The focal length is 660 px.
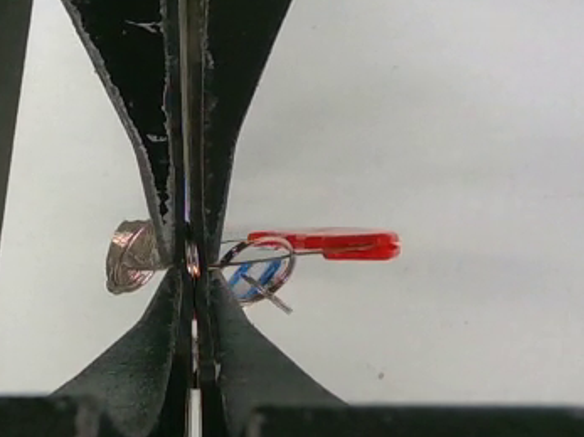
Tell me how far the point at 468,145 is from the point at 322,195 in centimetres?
11.0

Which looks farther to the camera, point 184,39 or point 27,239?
point 27,239

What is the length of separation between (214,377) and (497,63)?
431mm

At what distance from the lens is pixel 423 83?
45.2 cm

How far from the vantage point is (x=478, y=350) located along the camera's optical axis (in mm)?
465

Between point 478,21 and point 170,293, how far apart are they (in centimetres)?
40.3

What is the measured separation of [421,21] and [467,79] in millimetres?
51

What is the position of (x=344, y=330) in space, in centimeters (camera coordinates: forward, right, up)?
(43.6, 3.3, -7.2)

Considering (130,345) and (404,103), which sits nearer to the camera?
(130,345)

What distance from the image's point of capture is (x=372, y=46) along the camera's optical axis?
1.447 feet

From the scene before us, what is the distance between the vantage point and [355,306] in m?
0.439

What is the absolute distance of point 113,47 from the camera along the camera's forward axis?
110 mm

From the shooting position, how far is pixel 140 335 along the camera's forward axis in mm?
99

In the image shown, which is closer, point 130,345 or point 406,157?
point 130,345

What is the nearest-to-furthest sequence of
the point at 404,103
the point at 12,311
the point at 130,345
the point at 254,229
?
the point at 130,345 → the point at 12,311 → the point at 254,229 → the point at 404,103

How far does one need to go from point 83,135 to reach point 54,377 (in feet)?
0.488

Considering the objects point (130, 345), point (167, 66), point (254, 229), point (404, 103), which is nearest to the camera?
point (130, 345)

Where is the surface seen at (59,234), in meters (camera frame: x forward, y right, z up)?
(0.385, -0.140, -0.010)

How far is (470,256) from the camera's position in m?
0.463

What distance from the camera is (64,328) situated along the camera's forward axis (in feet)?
1.268

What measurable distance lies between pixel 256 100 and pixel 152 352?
0.338m

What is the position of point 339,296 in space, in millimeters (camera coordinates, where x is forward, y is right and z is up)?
(435, 29, -50)

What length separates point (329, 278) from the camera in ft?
1.419
